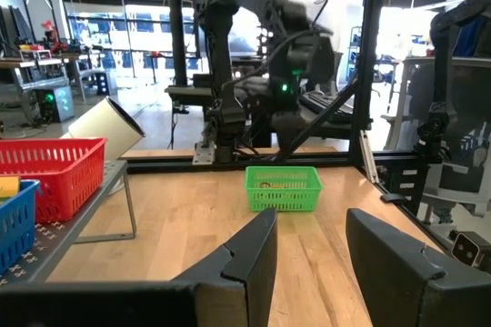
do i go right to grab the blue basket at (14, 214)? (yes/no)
No.

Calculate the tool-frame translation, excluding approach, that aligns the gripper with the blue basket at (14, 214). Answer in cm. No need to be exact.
23 cm to the left, then 6 cm down.

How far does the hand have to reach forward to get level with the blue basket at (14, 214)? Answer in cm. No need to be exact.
11 cm.

